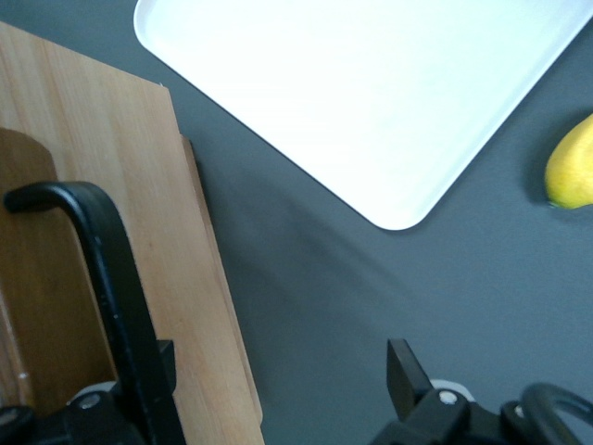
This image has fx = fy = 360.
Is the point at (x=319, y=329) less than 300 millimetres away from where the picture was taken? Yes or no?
No.
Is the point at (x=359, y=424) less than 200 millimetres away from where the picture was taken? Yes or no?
No.
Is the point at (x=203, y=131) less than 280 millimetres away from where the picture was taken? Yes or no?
No.
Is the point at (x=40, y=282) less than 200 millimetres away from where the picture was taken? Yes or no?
Yes.
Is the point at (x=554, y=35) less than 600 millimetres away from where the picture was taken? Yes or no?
Yes.
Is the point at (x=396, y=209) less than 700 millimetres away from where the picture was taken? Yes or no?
Yes.
